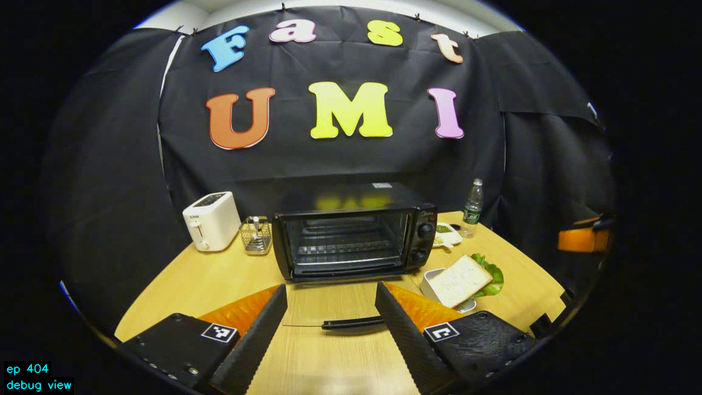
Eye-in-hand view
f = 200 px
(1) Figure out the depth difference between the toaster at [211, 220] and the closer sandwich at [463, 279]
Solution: 0.154 m.
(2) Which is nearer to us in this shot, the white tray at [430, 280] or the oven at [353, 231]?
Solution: The white tray.
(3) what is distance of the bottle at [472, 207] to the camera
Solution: 0.510 m.
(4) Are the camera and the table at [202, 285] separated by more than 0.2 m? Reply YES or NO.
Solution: YES.
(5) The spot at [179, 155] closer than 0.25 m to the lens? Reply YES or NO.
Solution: NO.
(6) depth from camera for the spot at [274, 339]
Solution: 0.218 m.
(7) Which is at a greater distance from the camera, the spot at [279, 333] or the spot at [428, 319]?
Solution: The spot at [279, 333].
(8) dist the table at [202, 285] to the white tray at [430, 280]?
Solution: 0.503 m.
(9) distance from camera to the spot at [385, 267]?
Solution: 0.387 m.
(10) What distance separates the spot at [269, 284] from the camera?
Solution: 0.357 m.
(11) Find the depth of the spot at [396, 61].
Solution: 0.683 m.
